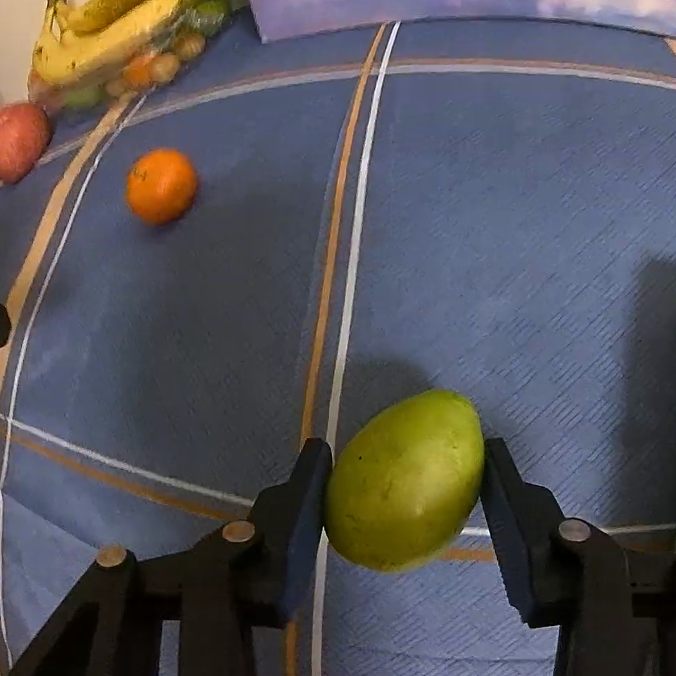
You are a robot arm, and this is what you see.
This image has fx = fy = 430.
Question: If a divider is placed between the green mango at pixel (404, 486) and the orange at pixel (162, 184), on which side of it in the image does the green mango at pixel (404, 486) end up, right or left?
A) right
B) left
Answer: A)

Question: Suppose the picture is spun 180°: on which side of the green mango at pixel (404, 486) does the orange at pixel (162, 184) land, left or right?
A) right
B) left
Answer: A)

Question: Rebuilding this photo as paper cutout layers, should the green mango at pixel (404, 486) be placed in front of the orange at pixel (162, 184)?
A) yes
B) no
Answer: A)

